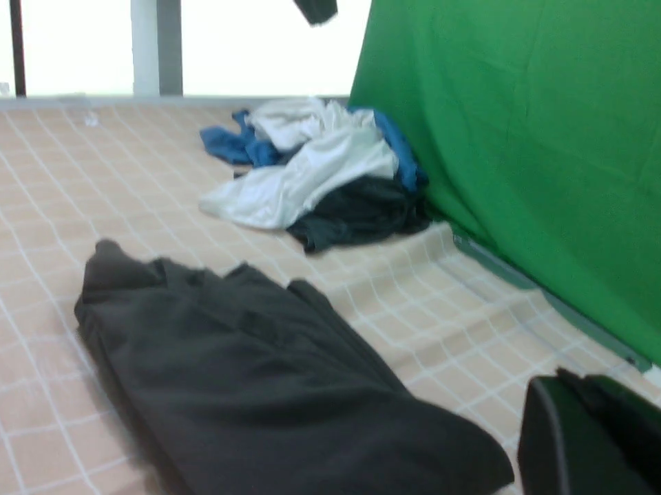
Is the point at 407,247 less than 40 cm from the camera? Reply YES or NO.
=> NO
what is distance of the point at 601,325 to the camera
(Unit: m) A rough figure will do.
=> 0.68 m
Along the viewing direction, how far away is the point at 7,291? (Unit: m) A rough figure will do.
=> 0.55 m
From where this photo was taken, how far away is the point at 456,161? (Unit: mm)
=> 797 mm
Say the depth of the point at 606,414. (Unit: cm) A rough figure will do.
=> 10 cm
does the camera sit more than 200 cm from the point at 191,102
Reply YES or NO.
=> NO
